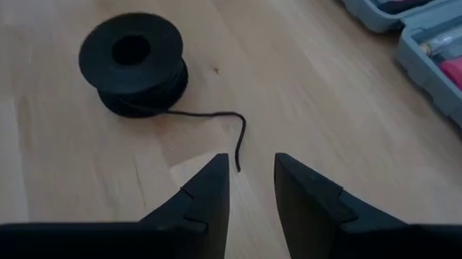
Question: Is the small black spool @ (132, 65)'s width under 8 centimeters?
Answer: yes

